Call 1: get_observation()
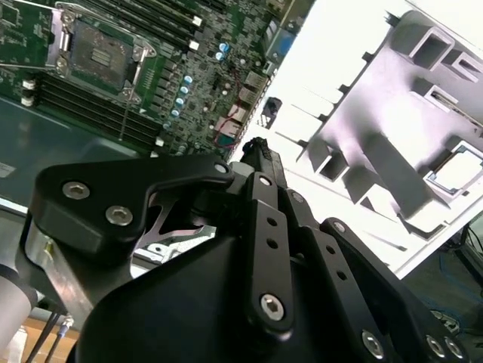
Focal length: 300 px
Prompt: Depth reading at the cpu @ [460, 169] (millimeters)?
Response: 362

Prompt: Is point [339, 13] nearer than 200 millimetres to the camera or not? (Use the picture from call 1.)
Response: nope

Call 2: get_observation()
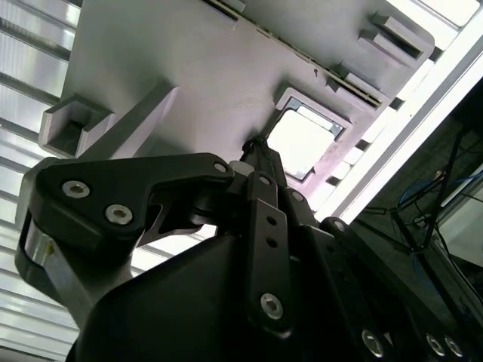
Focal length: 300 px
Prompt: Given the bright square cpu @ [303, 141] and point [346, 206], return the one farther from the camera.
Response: point [346, 206]

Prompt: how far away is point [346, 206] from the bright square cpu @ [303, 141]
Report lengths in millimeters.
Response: 95

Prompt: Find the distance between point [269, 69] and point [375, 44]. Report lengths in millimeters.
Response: 69

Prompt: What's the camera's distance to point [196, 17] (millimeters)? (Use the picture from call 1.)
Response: 271

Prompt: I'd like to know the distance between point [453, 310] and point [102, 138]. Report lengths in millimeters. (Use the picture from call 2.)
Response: 979

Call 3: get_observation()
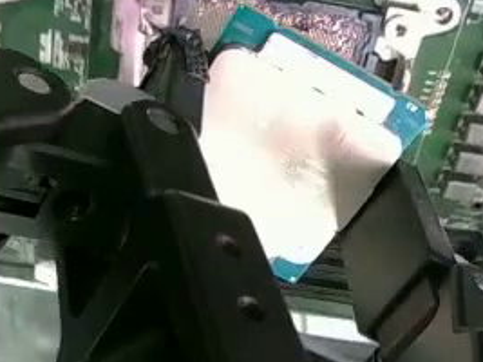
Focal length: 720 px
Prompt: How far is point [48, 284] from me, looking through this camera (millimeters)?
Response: 259

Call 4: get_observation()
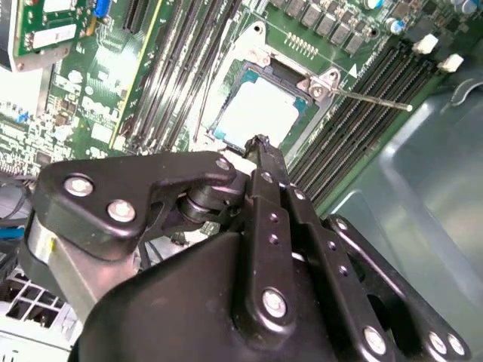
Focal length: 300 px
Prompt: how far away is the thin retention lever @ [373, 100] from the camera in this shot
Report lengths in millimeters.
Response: 151

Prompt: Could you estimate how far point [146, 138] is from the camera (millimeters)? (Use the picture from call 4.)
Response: 216

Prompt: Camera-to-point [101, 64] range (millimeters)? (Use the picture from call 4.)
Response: 195

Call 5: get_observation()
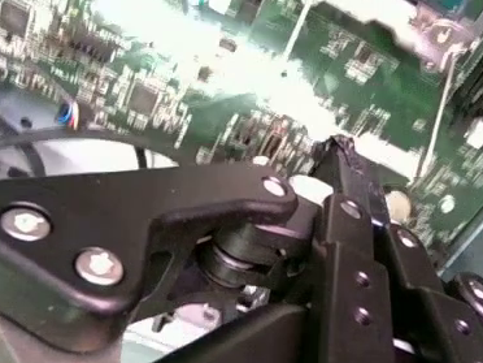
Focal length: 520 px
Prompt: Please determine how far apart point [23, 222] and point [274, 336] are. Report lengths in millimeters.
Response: 41

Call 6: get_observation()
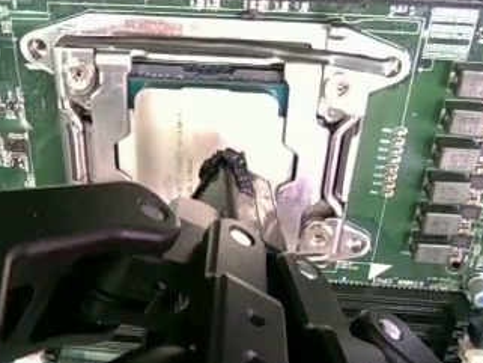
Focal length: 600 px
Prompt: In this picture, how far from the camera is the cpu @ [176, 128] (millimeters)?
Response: 166

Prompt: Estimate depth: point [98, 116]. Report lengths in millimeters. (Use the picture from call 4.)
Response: 215

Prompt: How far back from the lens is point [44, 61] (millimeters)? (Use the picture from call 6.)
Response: 166

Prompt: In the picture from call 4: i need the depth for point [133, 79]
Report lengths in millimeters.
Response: 166

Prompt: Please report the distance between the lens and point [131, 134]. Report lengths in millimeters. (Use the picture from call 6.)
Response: 168

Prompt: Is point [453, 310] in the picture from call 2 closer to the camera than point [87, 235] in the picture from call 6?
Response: nope

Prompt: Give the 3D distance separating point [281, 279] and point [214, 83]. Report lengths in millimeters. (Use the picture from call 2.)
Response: 174

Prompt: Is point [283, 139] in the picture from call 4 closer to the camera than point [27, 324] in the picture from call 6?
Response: nope

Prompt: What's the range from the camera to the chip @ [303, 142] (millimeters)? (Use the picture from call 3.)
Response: 150

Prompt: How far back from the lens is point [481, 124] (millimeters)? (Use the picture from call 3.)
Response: 220

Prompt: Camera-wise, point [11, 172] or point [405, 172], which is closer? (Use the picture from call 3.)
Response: point [11, 172]

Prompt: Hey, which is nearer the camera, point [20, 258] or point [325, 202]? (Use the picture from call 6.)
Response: point [20, 258]

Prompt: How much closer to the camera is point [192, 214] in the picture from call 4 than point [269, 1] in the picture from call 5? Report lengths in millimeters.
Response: 94

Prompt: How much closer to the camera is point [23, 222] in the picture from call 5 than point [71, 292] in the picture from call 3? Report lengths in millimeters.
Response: 35

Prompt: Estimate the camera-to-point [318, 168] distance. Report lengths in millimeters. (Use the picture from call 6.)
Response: 172

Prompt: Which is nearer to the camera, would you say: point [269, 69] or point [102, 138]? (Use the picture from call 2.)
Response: point [102, 138]

